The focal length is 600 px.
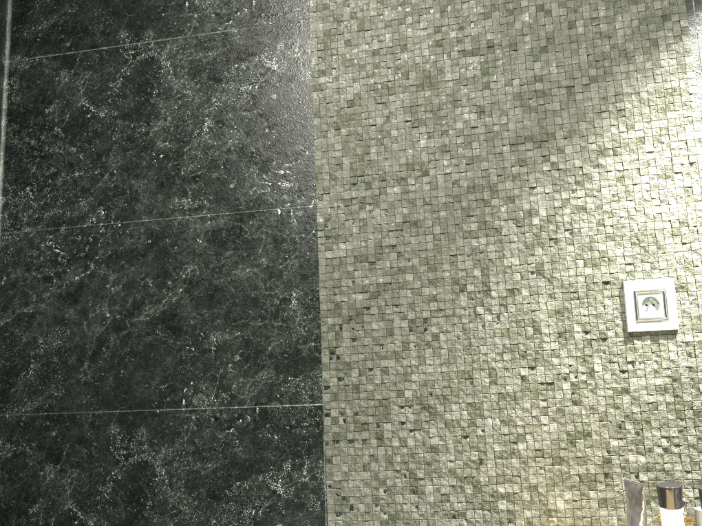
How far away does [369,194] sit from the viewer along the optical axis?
5.51 feet

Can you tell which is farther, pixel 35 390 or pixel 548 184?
pixel 35 390

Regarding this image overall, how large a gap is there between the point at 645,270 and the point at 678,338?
0.61ft

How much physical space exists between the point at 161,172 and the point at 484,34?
3.37ft

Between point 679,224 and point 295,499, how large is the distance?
123 centimetres

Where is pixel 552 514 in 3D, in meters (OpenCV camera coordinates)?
(0.49, 0.62, 1.43)

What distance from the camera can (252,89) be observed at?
184 cm

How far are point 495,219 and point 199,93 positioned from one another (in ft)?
3.19

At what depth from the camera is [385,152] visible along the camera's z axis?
168cm

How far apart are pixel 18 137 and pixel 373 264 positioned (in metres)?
1.24

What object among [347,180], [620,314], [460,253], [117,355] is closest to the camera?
[620,314]

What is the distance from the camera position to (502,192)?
5.13 ft

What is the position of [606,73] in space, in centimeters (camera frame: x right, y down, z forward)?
(68, -51, 151)

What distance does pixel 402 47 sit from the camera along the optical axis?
1.70 m

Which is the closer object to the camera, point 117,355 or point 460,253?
point 460,253

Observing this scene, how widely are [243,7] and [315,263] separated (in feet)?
2.69

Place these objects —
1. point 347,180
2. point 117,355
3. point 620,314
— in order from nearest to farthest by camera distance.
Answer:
point 620,314, point 347,180, point 117,355

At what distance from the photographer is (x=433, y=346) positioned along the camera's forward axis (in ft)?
5.16

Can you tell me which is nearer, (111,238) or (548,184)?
(548,184)

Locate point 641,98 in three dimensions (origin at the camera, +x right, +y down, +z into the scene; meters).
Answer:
(0.76, -0.43, 1.48)

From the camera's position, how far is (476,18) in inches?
64.8

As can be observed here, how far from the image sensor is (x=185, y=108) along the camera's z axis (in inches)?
74.6

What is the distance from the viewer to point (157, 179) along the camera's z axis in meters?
1.89
